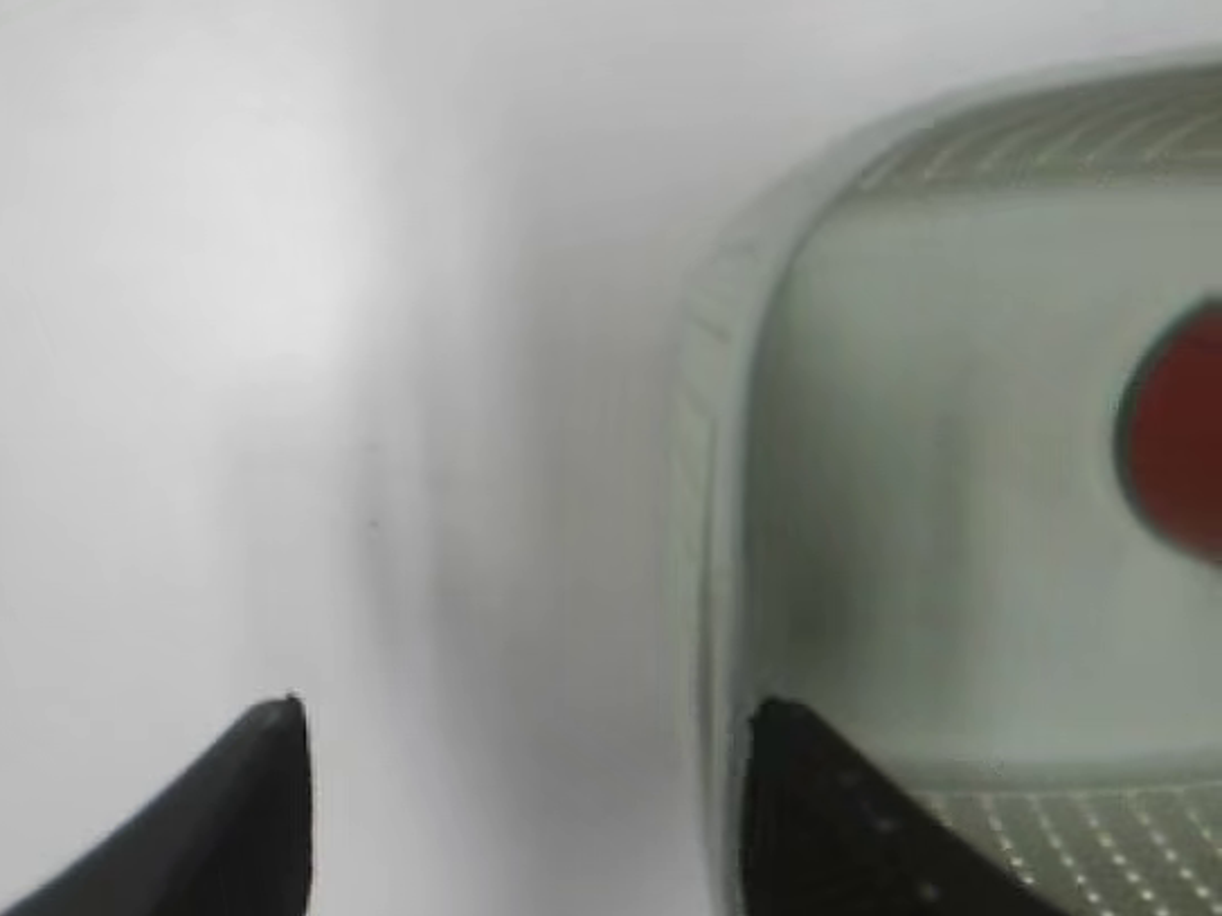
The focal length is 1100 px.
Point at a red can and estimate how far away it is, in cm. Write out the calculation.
Position in the image: (1182, 437)
Opposite edges: (1169, 334), (1169, 539)
Apparent size = 539 - 334 = 205 px
Physical size ~ 4.2 cm
Depth = focal length * physical size / apparent size = 1100 * 4.2 / 205 = 22.5 cm
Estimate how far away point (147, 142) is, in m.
0.223
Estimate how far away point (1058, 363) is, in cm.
22.9
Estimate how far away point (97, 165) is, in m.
0.224
